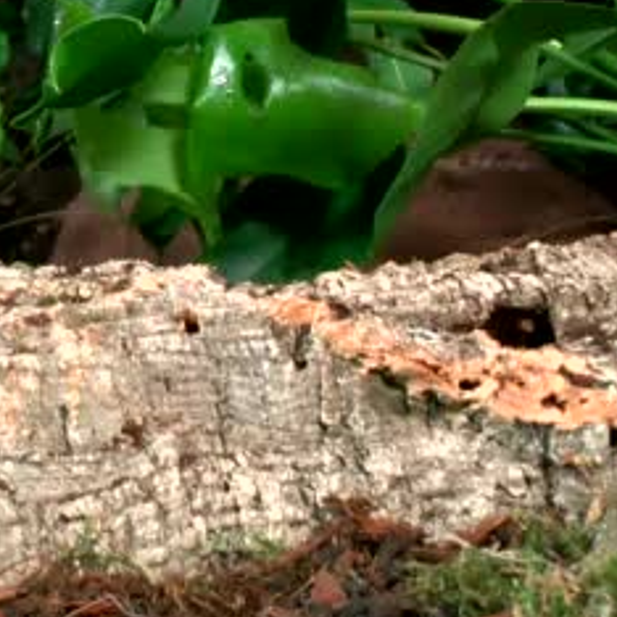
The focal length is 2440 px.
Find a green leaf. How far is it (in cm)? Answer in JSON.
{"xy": [486, 88], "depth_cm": 87.6}
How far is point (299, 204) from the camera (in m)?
0.994
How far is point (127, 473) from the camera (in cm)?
74.4
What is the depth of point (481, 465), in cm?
74.9
